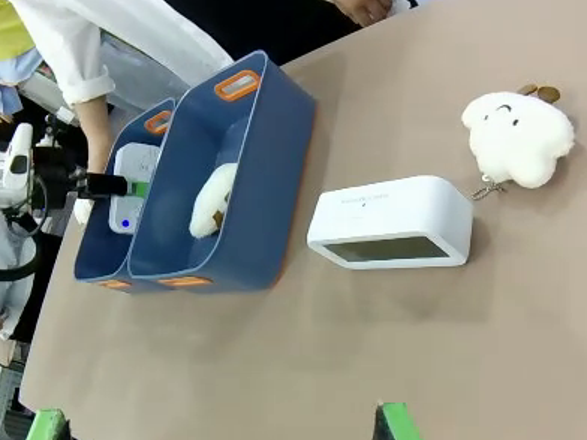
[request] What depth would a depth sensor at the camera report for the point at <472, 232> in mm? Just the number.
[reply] 439
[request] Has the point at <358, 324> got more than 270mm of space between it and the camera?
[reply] Yes.
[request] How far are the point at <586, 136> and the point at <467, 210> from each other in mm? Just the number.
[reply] 117
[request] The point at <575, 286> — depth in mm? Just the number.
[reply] 355
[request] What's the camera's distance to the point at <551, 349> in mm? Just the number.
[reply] 350
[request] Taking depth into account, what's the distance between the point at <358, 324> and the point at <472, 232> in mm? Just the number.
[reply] 134
